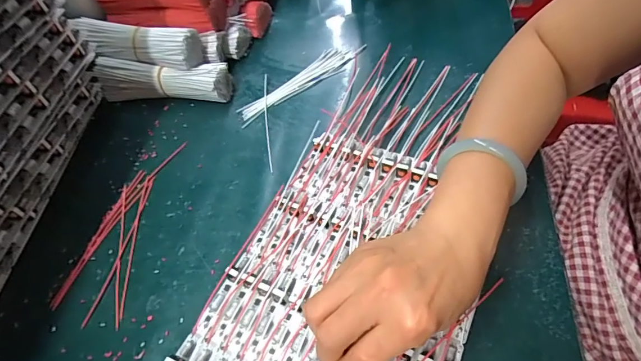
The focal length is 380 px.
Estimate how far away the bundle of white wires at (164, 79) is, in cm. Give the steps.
Edges: (96, 78), (234, 86)
True span: about 15.4 cm
Span in the image = sqrt((234 - 96)^2 + (86 - 78)^2) = 138 px
Depth = focal length * true span / span in the image = 380 * 15.4 / 138 = 42.4 cm
